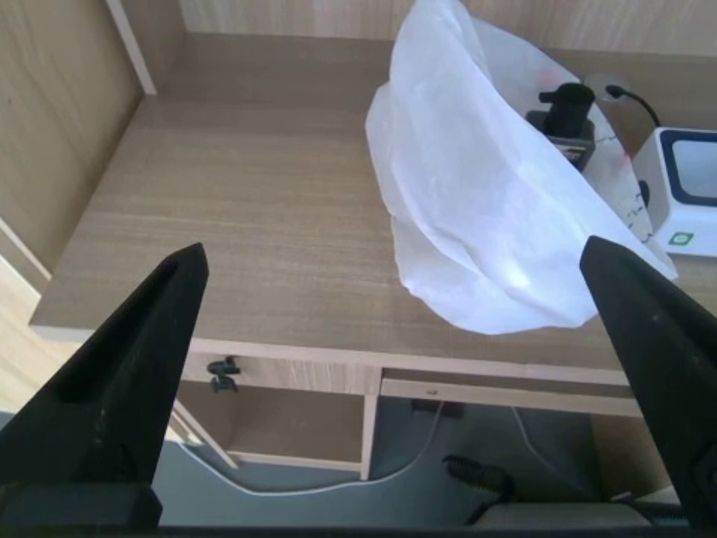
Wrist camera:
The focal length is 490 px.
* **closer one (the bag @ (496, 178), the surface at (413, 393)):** the bag @ (496, 178)
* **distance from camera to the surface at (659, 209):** 0.442 m
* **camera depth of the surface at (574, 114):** 0.392 m
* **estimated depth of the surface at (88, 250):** 0.440 m
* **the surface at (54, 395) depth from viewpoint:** 0.079 m
